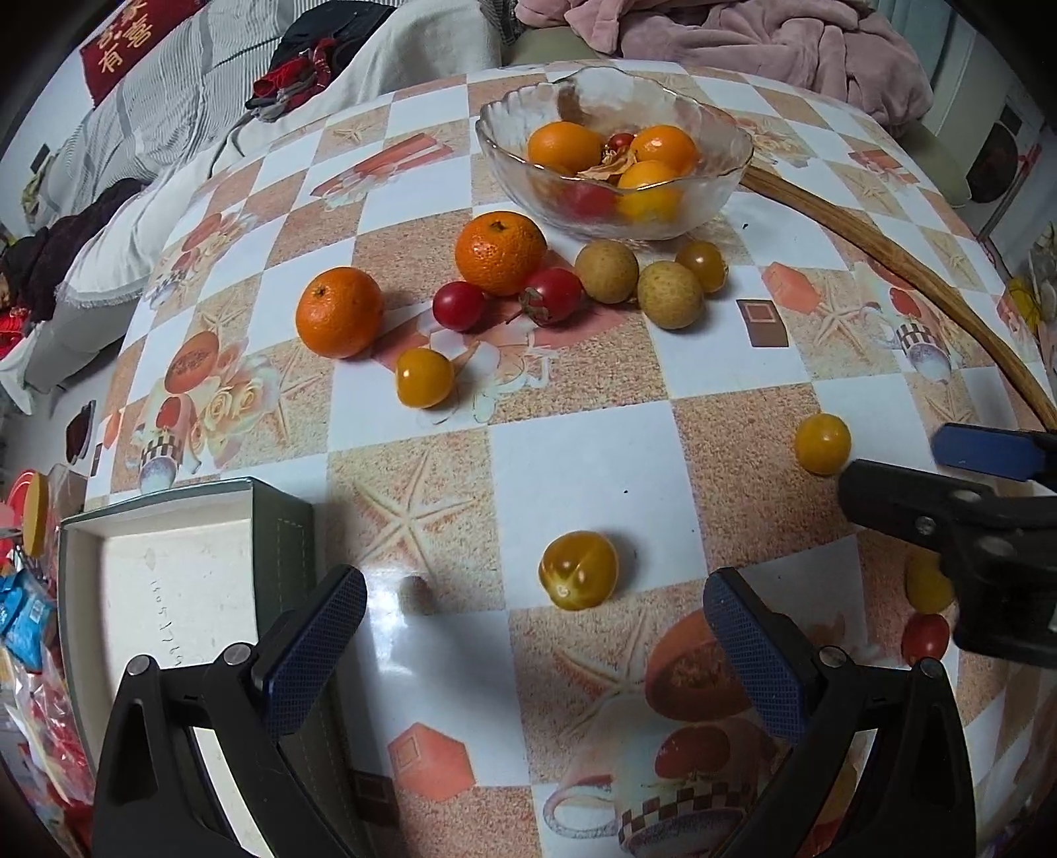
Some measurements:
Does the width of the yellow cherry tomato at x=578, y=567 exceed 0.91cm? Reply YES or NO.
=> YES.
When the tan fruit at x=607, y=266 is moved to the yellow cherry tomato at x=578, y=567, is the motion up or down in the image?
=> Down.
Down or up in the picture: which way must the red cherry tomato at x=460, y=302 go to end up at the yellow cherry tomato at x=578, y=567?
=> Down.
